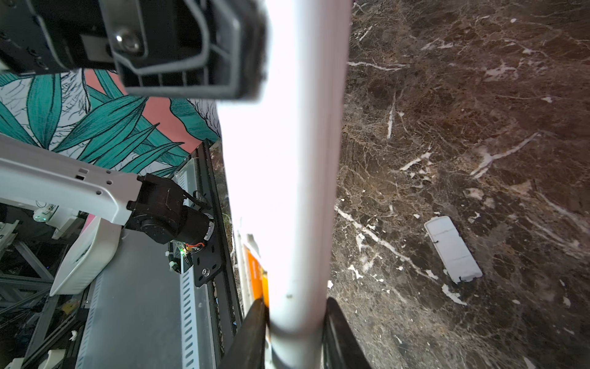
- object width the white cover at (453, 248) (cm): 2.6
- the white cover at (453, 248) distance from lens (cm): 20.9
